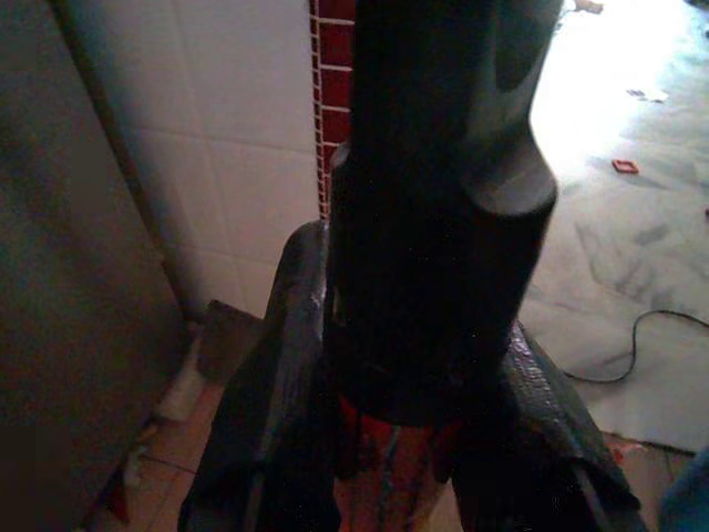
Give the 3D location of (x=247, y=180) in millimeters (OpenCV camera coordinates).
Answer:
(-170, -123, 691)

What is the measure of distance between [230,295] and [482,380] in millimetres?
891

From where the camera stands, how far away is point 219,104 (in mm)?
618

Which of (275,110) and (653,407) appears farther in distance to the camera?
(653,407)

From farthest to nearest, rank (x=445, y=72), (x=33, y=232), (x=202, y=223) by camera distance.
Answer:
(x=202, y=223) > (x=33, y=232) > (x=445, y=72)

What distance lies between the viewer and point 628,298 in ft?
3.568

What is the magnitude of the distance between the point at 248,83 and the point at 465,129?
1.939 ft

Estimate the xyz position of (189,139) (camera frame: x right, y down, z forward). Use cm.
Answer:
(-25.3, -18.1, 67.4)

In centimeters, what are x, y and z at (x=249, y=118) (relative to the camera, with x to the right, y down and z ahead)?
(-14.9, -19.4, 61.7)

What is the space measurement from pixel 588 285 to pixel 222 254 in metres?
0.878

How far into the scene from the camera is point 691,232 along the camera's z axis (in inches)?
50.05

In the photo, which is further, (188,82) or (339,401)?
(188,82)

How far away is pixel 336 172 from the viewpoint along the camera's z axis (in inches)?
2.43

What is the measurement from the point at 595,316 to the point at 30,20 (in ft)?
3.708

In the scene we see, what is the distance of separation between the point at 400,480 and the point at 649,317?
1188mm

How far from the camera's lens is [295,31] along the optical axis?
0.520 meters

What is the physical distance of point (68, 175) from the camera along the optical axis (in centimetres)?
55.2

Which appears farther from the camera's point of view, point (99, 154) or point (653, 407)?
point (653, 407)

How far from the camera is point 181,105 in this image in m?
0.640

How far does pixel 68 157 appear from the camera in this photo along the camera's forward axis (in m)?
0.547

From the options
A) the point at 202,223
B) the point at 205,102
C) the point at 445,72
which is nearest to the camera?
the point at 445,72

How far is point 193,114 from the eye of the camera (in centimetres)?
64.4
